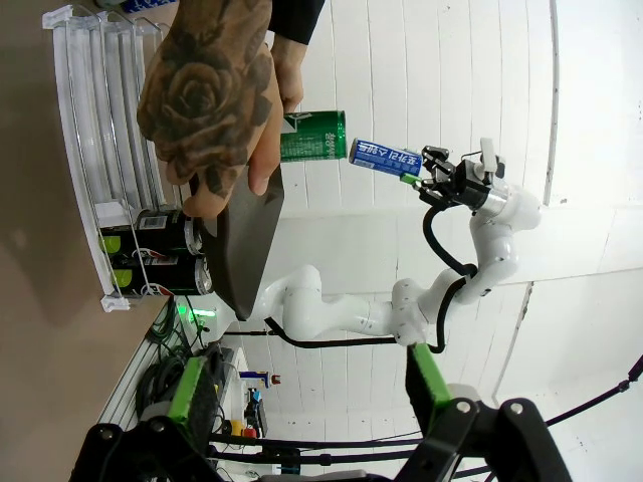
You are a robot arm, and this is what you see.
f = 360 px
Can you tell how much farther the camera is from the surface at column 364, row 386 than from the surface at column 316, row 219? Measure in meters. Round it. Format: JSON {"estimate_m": 0.6}
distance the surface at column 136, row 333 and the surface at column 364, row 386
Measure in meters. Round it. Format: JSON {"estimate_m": 2.5}
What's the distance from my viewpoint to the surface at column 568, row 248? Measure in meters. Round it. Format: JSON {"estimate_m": 2.2}
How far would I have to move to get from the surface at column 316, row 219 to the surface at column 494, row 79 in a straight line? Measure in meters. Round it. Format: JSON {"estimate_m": 1.3}
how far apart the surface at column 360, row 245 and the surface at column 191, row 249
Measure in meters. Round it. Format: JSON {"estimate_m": 1.8}
